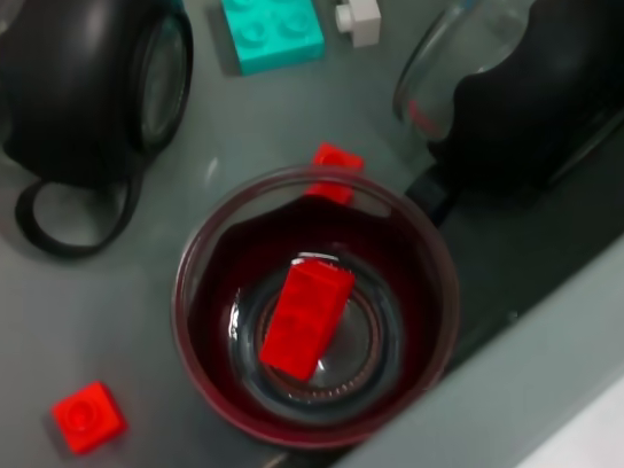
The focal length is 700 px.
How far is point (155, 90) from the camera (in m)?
0.209
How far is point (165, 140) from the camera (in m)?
0.223
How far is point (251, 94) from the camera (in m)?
0.252
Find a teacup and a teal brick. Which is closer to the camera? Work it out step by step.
Teacup: pixel (316, 313), depth ≈ 20.9 cm
Teal brick: pixel (273, 28), depth ≈ 24.9 cm
Comparison: 20.9 < 24.9
Closer to the camera: teacup
